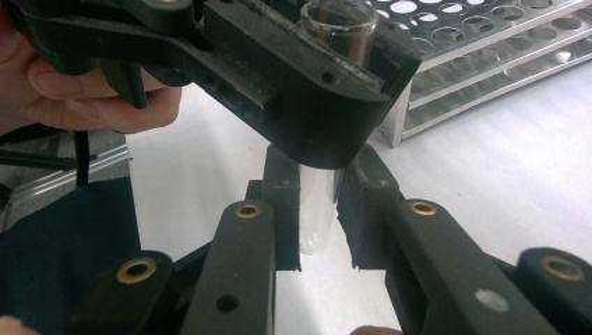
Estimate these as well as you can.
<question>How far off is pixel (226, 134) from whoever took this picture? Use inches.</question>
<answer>Depth: 10.6 in.</answer>
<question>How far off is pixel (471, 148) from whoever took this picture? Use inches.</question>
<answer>Depth: 8.9 in.</answer>
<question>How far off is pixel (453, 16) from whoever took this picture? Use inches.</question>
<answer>Depth: 8.0 in.</answer>
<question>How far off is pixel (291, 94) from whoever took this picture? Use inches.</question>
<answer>Depth: 2.5 in.</answer>
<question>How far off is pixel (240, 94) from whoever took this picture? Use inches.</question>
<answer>Depth: 2.6 in.</answer>
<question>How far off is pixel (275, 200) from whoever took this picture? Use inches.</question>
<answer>Depth: 3.1 in.</answer>
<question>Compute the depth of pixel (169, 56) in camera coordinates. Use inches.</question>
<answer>Roughly 2.7 in.</answer>
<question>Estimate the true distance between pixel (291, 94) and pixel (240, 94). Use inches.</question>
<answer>Close to 0.5 in.</answer>
